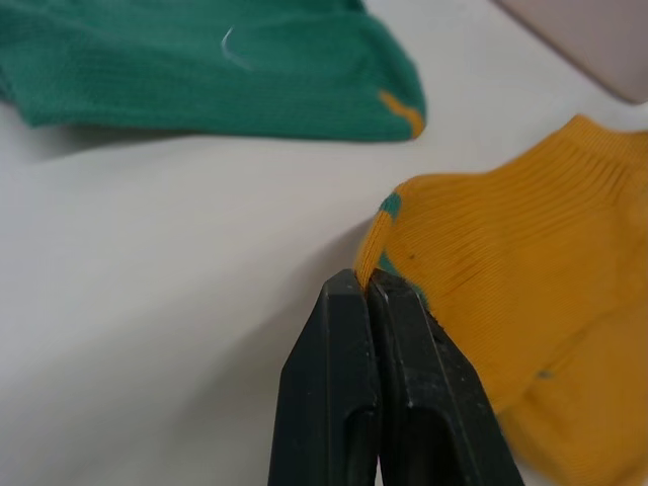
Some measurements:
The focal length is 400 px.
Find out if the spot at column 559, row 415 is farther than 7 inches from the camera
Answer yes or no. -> No
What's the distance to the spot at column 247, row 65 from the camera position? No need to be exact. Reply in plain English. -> The spot at column 247, row 65 sits about 7 inches away.
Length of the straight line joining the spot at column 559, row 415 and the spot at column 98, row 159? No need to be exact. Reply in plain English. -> approx 7 inches
